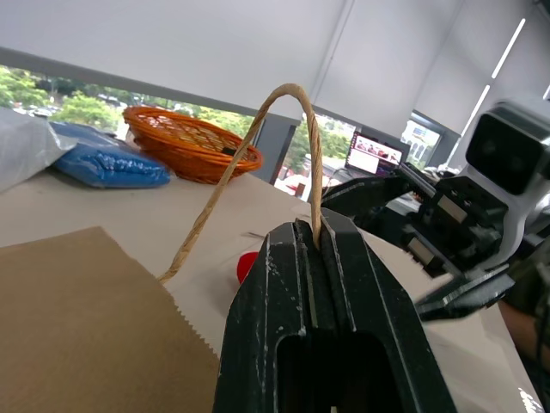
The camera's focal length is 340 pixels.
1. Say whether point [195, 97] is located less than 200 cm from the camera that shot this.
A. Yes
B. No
A
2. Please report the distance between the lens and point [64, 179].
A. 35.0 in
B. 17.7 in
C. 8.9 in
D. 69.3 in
B
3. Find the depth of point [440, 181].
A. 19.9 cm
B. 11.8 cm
A
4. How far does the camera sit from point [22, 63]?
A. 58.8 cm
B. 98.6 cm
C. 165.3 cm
A
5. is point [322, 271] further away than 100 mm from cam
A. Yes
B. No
B
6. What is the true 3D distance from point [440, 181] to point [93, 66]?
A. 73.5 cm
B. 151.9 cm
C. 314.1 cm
A
